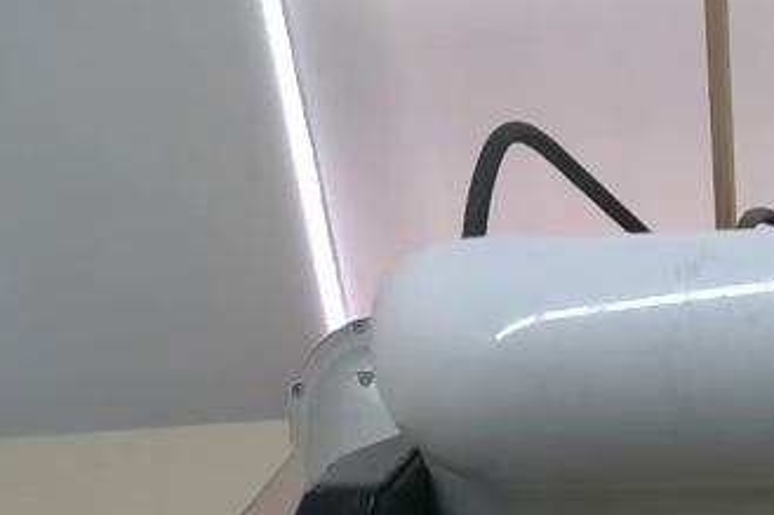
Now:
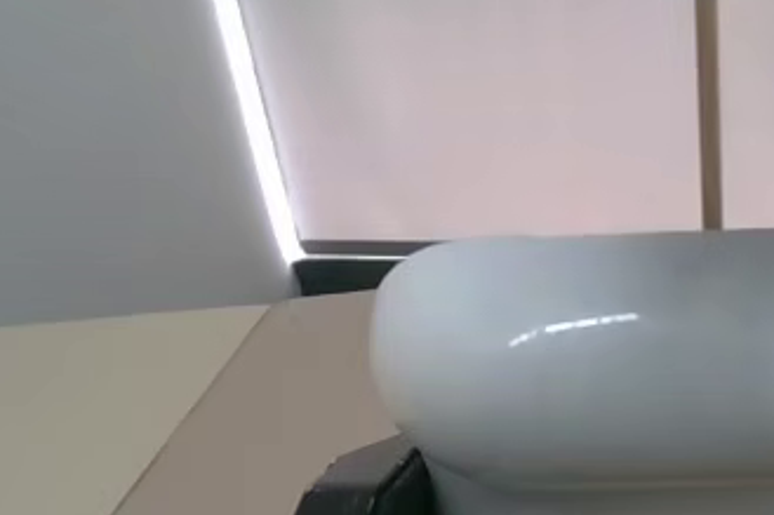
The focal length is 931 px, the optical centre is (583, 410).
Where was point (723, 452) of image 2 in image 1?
moved
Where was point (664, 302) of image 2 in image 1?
moved
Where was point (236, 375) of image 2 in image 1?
[289, 453]
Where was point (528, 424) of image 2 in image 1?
moved
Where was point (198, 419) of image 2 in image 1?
[254, 492]
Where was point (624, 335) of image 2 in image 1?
moved
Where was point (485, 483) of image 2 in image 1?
on the gripper
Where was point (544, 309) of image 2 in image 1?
moved
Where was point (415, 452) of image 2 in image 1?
on the gripper
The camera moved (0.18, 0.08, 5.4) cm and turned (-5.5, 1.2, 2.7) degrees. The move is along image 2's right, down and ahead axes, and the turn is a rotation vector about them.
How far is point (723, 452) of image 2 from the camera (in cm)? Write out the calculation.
Match in image 1: it moved, so can't triangulate
Estimated depth ≈ 7.9 cm
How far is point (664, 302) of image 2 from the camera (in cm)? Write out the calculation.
Match in image 1: it moved, so can't triangulate
Estimated depth ≈ 7.8 cm
